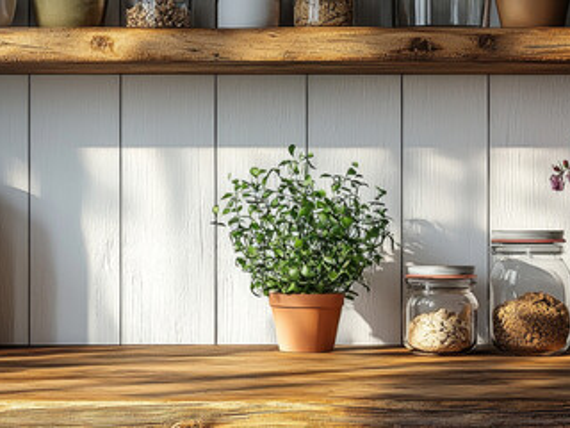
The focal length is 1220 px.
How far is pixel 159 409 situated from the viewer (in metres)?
1.41

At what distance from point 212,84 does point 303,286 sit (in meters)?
0.38

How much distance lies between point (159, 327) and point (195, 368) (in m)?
0.29

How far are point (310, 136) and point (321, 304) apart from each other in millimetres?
301

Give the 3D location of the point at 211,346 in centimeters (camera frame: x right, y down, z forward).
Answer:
(-12, 21, 194)

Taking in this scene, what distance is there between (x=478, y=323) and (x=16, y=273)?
2.46 feet

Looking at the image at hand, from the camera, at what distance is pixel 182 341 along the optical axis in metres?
1.97

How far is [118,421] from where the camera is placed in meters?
1.40

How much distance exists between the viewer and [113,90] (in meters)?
1.97

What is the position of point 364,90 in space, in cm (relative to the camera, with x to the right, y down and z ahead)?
(13, -20, 197)

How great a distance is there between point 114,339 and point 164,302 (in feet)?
0.33

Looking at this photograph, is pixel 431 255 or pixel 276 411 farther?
pixel 431 255

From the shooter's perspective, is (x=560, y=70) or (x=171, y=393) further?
(x=560, y=70)

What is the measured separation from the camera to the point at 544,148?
198 cm

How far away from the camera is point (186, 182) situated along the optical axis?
6.47ft

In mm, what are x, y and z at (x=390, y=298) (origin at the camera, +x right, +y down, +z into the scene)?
(171, 137, 1973)

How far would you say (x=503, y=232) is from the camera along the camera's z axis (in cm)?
186

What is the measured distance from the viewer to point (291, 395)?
1.45 meters

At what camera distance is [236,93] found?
6.45 feet

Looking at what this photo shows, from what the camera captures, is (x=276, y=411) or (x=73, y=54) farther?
(x=73, y=54)

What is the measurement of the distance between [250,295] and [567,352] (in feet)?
1.66
